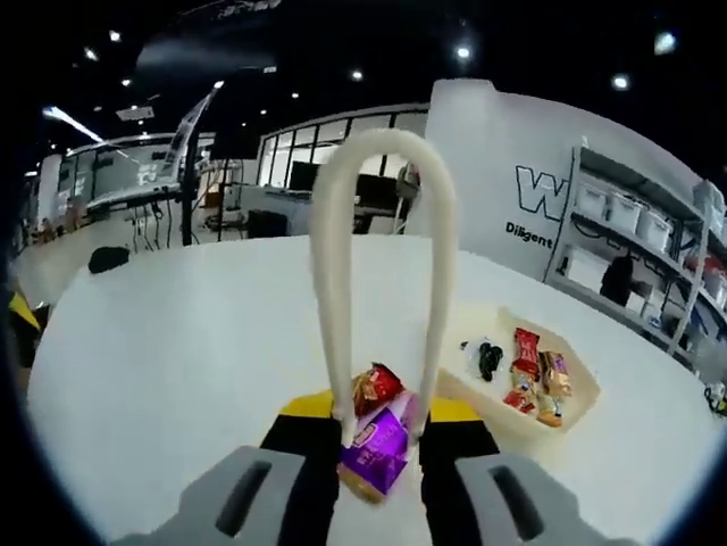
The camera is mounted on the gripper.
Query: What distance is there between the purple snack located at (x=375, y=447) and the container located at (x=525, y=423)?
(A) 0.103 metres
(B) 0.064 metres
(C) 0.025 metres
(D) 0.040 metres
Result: (A)
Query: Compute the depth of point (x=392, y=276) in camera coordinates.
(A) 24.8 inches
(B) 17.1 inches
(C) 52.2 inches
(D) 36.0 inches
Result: (B)
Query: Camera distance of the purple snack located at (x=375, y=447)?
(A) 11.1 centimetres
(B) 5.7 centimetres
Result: (A)
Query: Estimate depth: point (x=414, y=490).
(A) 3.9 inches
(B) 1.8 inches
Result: (A)
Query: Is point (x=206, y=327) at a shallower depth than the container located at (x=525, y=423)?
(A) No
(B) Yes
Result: (A)
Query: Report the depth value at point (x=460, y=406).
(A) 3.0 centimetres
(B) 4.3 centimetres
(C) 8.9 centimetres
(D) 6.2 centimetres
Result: (C)
